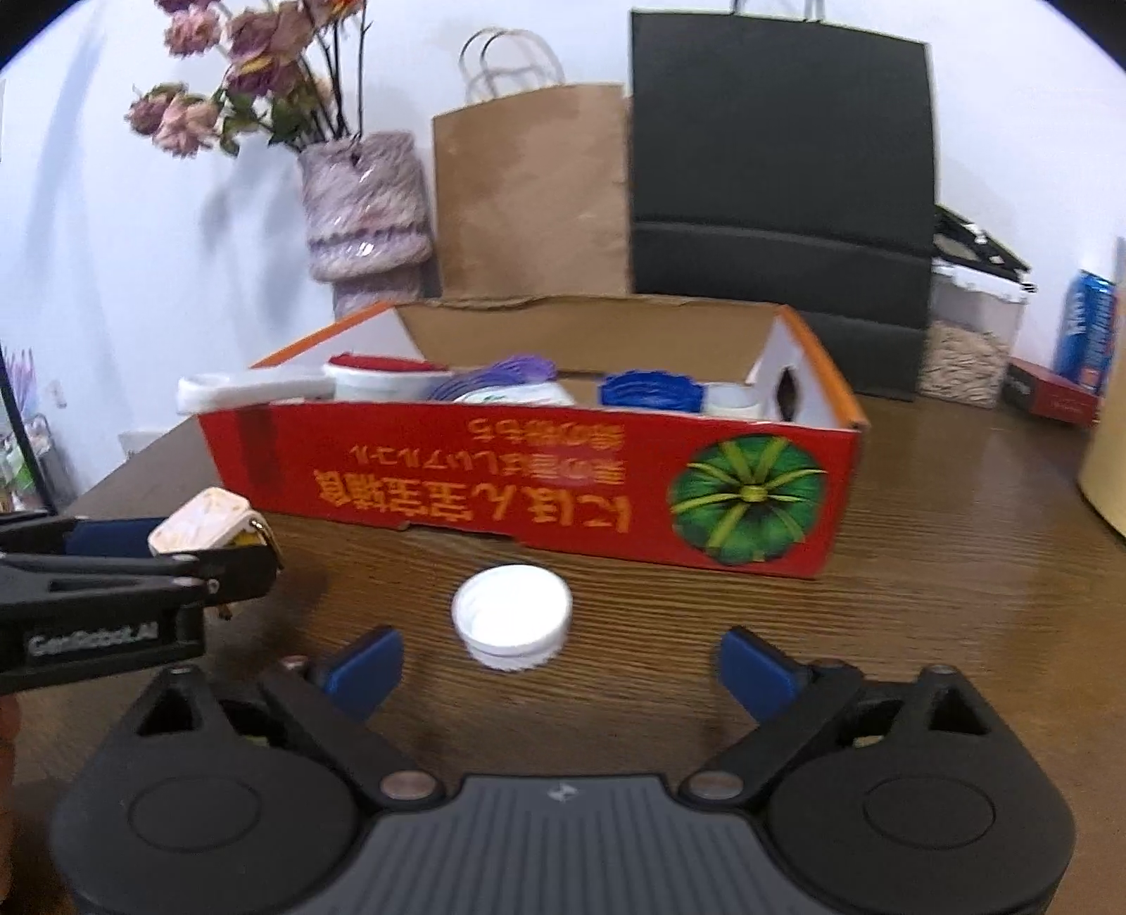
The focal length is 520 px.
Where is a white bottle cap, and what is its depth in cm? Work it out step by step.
Position in the image: (511, 616)
Edge pixels: (453, 622), (572, 613)
Size in the image = √((572 − 453)² + (622 − 613)²) = 119 px
True size ≈ 4.1 cm
Depth = focal length × true size ÷ size in the image = 520 × 4.1 ÷ 119 = 17.9 cm
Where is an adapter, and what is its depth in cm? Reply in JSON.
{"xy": [203, 528], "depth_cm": 16.0}
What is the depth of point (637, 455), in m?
0.189
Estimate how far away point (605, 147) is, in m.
0.383
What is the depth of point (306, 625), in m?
0.196
